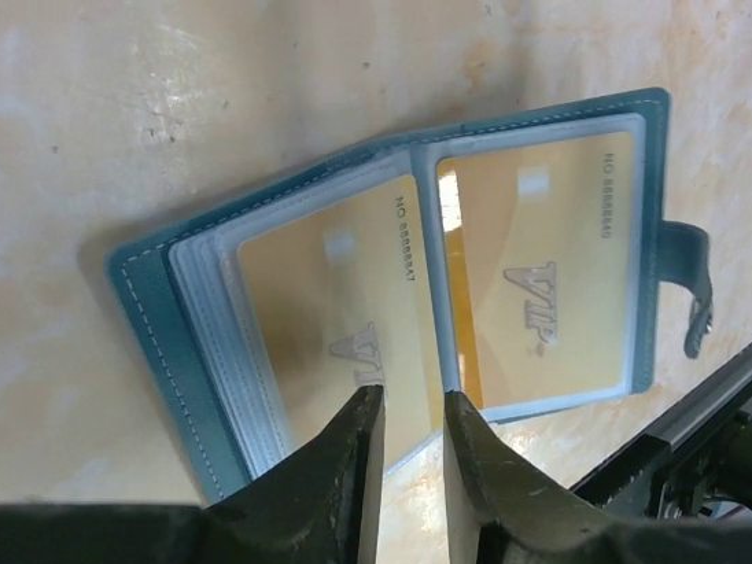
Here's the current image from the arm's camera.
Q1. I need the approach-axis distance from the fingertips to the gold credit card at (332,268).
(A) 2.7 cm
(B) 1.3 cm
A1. A

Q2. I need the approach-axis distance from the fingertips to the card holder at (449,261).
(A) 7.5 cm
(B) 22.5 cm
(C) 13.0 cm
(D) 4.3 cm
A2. D

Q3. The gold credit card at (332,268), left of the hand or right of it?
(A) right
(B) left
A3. B

